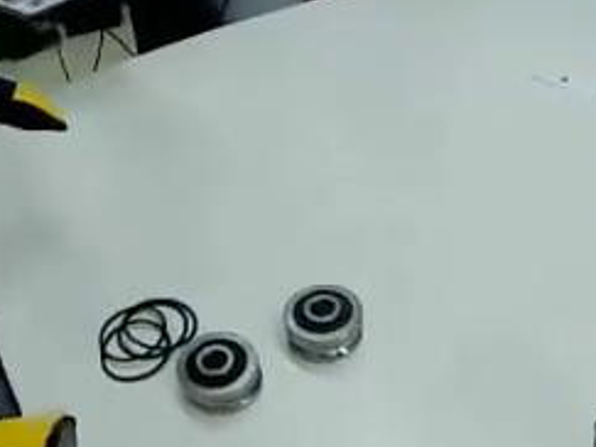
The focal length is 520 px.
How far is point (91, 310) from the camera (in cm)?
29.7
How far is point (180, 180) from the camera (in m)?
0.417
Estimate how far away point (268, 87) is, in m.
0.559
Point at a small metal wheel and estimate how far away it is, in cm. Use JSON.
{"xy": [322, 313], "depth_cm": 26.4}
